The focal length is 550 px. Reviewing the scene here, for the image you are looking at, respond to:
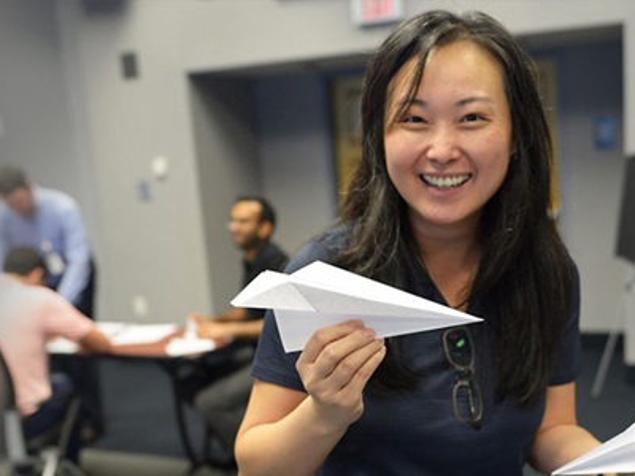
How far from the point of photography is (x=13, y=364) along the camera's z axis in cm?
165

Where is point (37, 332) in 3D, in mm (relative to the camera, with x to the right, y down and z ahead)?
(-723, 255, 1701)

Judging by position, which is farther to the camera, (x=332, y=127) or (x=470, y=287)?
(x=332, y=127)

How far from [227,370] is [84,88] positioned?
4.02 feet

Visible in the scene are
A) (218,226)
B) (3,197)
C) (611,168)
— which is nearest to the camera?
(3,197)

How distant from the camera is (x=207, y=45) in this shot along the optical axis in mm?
984

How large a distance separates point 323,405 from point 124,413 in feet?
7.35

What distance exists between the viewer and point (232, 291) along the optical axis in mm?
1831

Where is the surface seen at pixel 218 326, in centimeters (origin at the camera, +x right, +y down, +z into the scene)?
(-30, 29, 195)

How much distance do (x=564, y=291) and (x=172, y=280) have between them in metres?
1.14

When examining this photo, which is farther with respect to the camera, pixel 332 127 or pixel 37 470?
pixel 332 127

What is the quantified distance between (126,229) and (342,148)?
184 centimetres

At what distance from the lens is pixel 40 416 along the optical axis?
1.73 m

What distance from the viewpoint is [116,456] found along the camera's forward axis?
2290 millimetres

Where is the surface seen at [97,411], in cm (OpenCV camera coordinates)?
(-77, 64, 226)

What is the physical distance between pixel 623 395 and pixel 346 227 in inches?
28.8

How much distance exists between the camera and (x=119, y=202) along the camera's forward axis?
4.90 feet

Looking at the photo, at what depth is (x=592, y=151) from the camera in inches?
55.5

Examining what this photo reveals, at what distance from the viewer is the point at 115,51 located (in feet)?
3.49

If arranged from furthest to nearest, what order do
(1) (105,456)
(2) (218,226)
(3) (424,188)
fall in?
(1) (105,456)
(2) (218,226)
(3) (424,188)

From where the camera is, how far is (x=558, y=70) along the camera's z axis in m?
1.75

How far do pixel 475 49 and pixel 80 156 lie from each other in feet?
3.69

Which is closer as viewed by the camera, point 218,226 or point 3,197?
point 3,197
